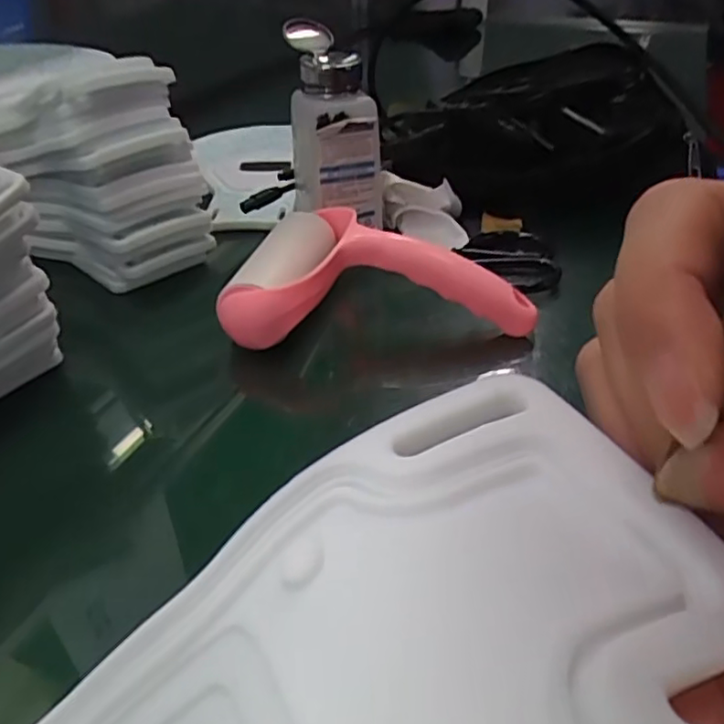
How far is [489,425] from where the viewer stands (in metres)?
0.112

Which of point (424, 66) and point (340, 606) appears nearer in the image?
point (340, 606)

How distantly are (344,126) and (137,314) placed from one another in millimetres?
187

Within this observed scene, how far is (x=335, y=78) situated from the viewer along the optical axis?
15.10 inches

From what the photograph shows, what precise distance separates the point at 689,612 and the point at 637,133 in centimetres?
48.9

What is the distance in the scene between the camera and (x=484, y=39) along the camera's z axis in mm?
1214

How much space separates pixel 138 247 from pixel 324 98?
0.492 feet

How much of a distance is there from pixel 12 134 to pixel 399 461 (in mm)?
386

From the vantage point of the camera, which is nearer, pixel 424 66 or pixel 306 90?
pixel 306 90

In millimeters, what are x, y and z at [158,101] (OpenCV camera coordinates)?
(-121, -154, 375)

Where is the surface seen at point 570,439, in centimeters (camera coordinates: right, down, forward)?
(3.7, 1.4, 10.9)

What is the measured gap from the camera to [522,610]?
3.15 inches

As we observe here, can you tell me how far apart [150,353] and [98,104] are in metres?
0.166

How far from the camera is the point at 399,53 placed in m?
0.996

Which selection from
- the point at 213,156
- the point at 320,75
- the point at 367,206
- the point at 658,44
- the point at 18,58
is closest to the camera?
the point at 320,75

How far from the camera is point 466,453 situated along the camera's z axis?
107mm

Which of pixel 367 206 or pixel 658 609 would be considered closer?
pixel 658 609

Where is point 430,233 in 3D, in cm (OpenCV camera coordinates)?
(5.0, -9.4, 45.9)

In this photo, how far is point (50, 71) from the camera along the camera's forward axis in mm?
491

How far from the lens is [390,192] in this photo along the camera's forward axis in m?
0.453

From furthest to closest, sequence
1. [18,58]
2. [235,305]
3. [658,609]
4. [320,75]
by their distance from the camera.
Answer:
[18,58] > [320,75] > [235,305] > [658,609]

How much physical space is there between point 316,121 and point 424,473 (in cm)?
33.7

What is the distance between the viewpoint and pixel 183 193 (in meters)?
0.400
